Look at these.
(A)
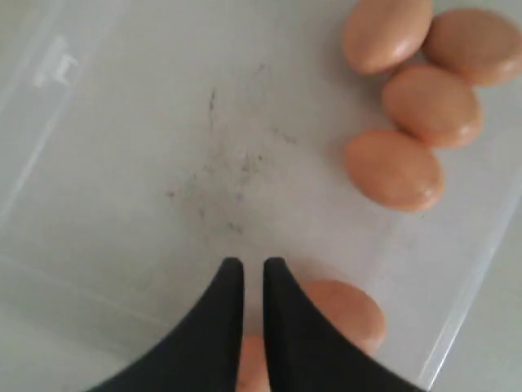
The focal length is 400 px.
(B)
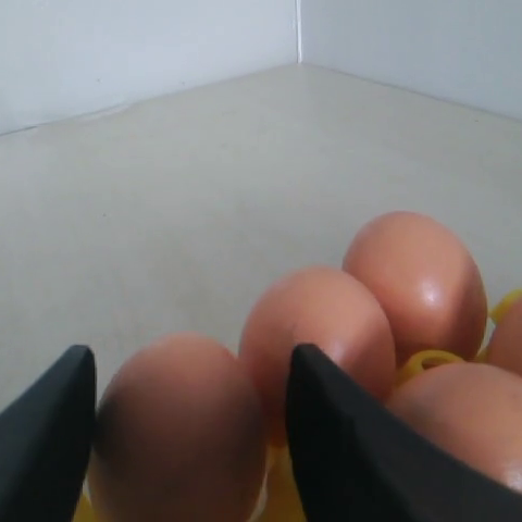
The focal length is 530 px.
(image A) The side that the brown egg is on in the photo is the right.
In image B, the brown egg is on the left.
